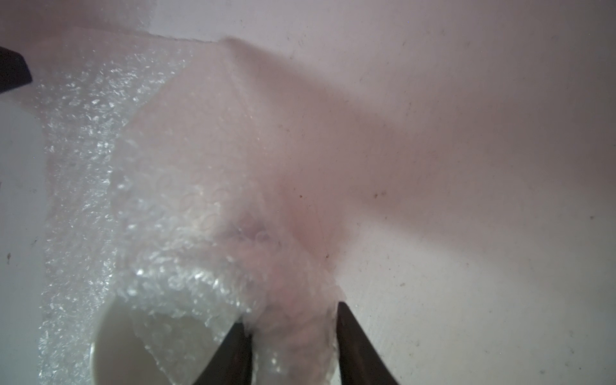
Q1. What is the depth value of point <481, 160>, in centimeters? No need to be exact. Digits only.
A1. 14

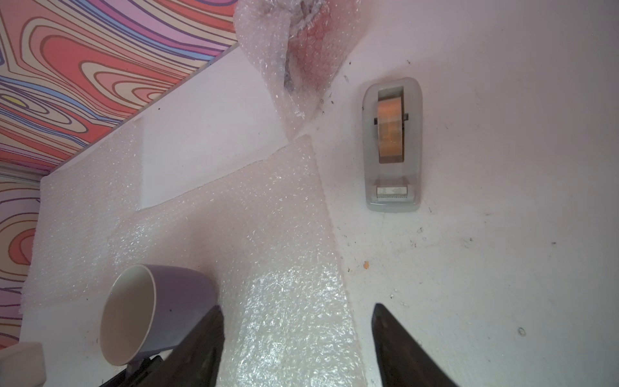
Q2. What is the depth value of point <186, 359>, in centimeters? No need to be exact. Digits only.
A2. 6

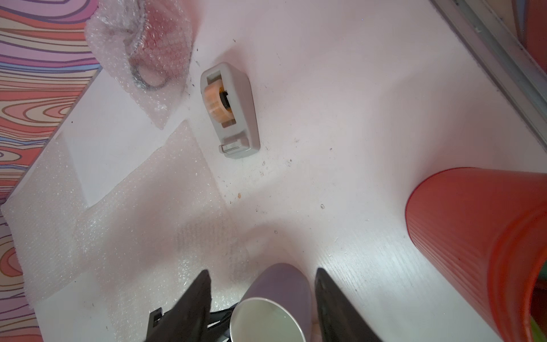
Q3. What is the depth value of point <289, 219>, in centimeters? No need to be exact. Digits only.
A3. 28

